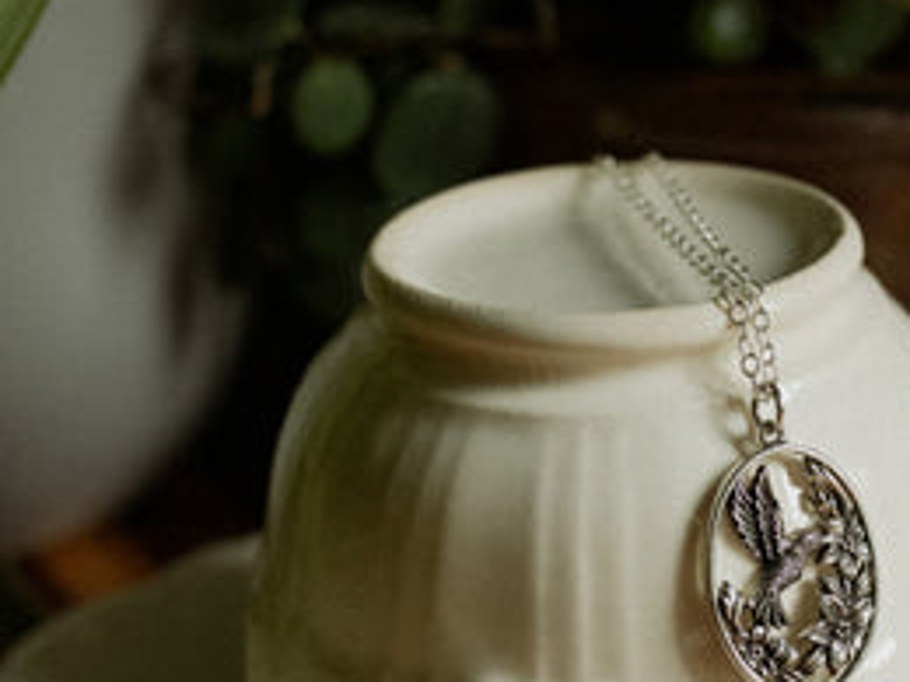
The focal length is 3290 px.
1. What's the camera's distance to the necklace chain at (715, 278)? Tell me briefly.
About 359 millimeters.
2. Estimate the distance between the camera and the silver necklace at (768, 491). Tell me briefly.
About 344 millimeters.
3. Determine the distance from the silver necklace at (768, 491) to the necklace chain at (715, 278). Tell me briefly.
Estimated: 28 millimeters.
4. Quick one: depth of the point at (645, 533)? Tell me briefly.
343 millimeters, roughly.
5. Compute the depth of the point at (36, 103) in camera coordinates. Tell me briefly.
447 millimeters, roughly.
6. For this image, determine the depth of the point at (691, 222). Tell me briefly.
378 millimeters.
